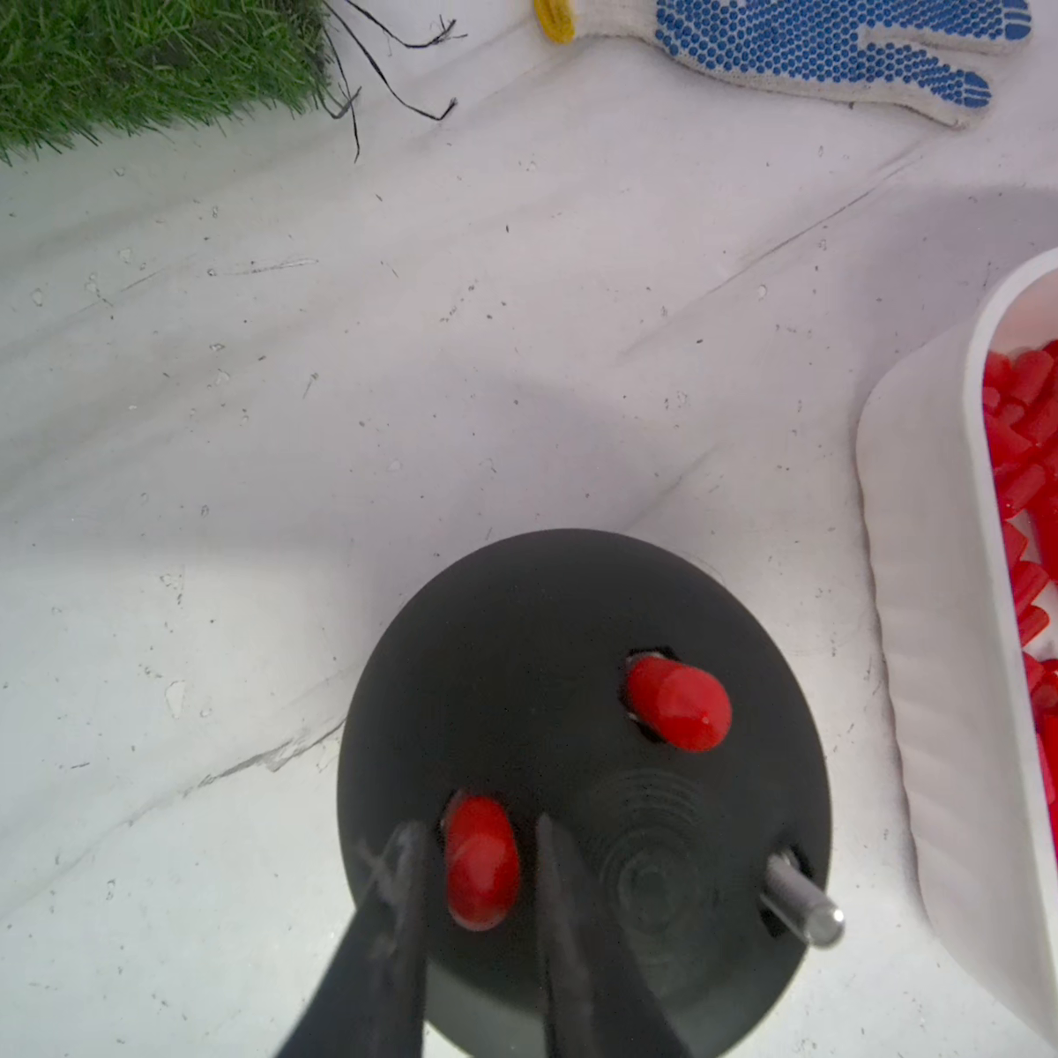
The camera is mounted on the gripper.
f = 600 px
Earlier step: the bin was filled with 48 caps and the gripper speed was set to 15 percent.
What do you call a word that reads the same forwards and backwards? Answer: A palindrome
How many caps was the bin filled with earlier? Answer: 48 caps
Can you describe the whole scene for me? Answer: A gripper is reaching over a round black base on a white, marble-look surface, and the base has metal pins sticking up, some with red caps on them. A white bin holding many small red pieces is on the right. A patch of artificial grass and a work glove lie at the top.
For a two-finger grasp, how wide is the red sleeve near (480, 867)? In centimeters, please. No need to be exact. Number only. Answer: 1
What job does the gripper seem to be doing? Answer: It seems to be putting red caps onto, or taking them off, the pins on the black base.
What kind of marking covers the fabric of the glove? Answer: The glove is covered in a pattern of small raised blue dots.
